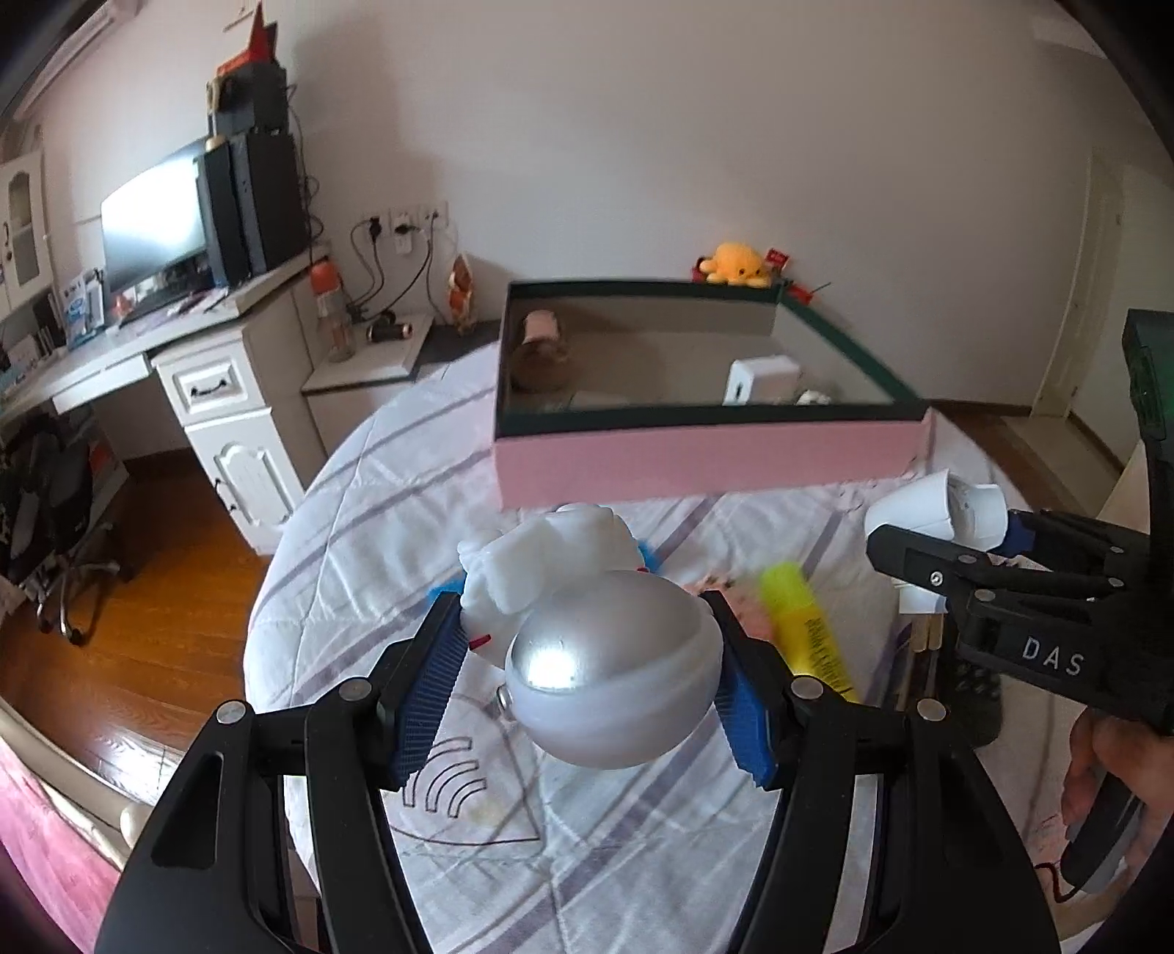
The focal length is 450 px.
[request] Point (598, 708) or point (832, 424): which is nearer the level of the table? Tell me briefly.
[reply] Point (832, 424) is lower.
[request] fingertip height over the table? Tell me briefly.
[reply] The drop is 57 mm.
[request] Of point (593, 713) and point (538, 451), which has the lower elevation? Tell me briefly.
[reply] Point (538, 451) is lower.
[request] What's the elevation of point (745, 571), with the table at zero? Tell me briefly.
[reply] Its height is 0 mm.
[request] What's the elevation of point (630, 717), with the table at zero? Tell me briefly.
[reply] It's 86 mm up.
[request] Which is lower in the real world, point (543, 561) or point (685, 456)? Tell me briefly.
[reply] Point (685, 456) is lower.
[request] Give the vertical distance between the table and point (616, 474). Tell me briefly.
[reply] It's 18 mm up.
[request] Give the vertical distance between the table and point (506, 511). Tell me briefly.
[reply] Its height is 0 mm.
